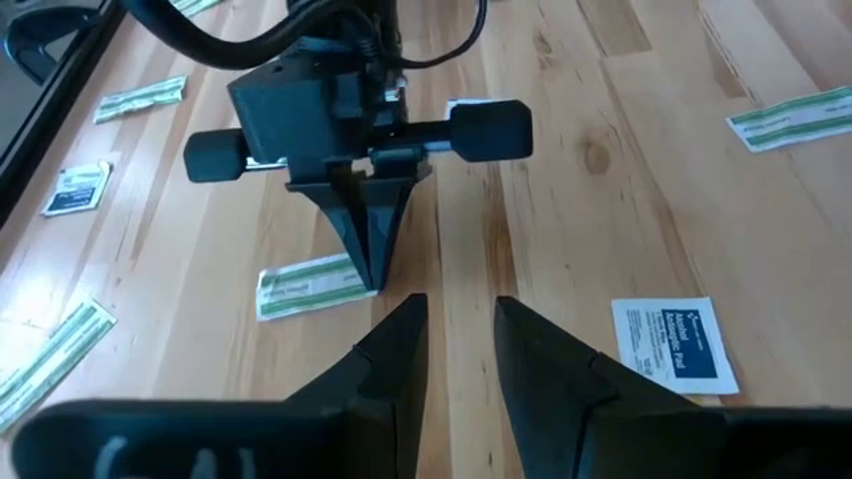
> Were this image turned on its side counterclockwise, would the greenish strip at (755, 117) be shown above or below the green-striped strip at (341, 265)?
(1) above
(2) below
1
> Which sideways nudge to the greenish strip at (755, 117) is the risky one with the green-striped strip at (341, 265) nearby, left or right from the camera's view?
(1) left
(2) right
1
